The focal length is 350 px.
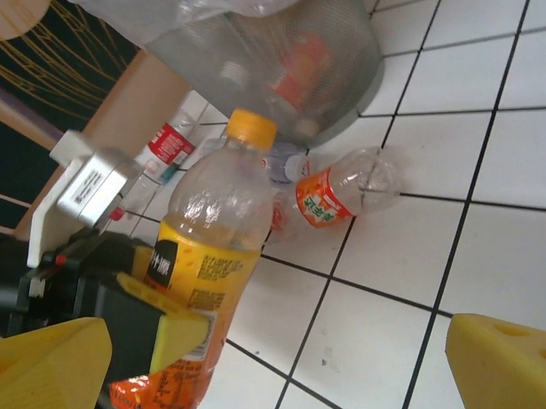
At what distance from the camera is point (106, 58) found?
71.6cm

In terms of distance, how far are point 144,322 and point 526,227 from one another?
0.28 m

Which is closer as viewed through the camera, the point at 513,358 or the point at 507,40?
the point at 513,358

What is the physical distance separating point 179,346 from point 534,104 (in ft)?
1.16

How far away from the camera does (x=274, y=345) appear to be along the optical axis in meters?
0.34

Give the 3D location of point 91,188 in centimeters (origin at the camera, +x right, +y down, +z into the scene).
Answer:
(-9.9, -0.9, 18.8)

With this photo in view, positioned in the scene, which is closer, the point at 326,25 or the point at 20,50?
the point at 326,25

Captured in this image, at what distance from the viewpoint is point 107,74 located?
720 millimetres

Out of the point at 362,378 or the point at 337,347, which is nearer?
the point at 362,378

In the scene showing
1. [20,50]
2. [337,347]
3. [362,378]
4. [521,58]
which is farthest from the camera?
[20,50]

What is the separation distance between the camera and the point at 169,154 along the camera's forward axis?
58.6cm

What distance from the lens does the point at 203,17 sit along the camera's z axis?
282mm

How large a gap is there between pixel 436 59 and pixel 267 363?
38.1 centimetres

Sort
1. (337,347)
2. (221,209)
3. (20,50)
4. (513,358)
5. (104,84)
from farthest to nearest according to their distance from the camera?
(104,84), (20,50), (337,347), (221,209), (513,358)

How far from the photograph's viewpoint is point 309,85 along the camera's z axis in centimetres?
37.9

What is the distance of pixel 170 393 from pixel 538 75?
1.327 feet

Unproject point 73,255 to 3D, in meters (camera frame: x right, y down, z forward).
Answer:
(-0.114, 0.029, 0.198)

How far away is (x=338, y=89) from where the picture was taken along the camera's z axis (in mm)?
398

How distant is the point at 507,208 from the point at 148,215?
0.52 m

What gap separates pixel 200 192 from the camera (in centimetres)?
20.7

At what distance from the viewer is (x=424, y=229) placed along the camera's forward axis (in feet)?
1.03

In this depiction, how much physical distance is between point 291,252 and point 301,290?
47mm

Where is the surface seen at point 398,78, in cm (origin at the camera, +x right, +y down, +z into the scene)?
(15.2, -15.3, 42.5)
